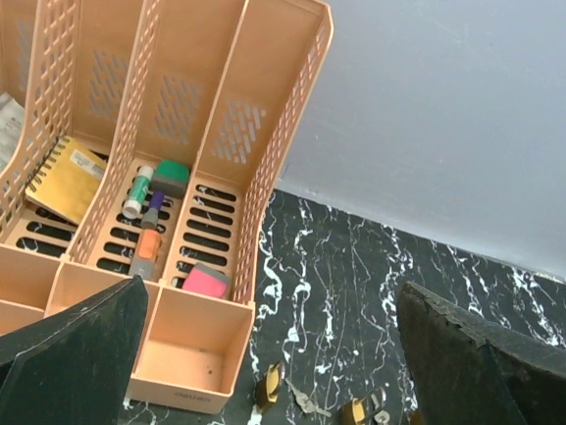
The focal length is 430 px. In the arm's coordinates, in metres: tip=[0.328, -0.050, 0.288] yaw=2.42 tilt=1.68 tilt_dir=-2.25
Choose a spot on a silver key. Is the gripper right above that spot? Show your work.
Silver key: at (382, 417)
Spot straight below the gripper: below the image
Gap right in the image ≈ 0.227 m
Gap up in the image ≈ 0.096 m
Image right, in the arm's axes = (cos(yaw), sin(yaw)) = (cos(2.42), sin(2.42)) = (-0.751, 0.661)
Image up, in the arm's axes = (-sin(yaw), cos(yaw)) = (-0.661, -0.751)
Move = gap right · image right + gap up · image up = 0.227 · (-0.751, 0.661) + 0.096 · (-0.661, -0.751) = (-0.234, 0.078) m
Target = tip + move = (0.328, -0.050) + (-0.234, 0.078) = (0.094, 0.028) m
Distance to move = √((-0.234)² + 0.078²) = 0.247 m
Lined up (within 0.02 m)? 0.247 ≥ 0.02, so no
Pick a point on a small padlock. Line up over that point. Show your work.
Small padlock: at (356, 416)
Spot straight below the gripper: below the image
Gap right in the image ≈ 0.185 m
Gap up in the image ≈ 0.082 m
Image right, in the arm's axes = (cos(yaw), sin(yaw)) = (cos(2.42), sin(2.42)) = (-0.751, 0.661)
Image up, in the arm's axes = (-sin(yaw), cos(yaw)) = (-0.661, -0.751)
Move = gap right · image right + gap up · image up = 0.185 · (-0.751, 0.661) + 0.082 · (-0.661, -0.751) = (-0.193, 0.061) m
Target = tip + move = (0.328, -0.050) + (-0.193, 0.061) = (0.135, 0.011) m
Distance to move = √((-0.193)² + 0.061²) = 0.202 m
Lined up before the move (within 0.02 m)? 0.202 ≥ 0.02, so no
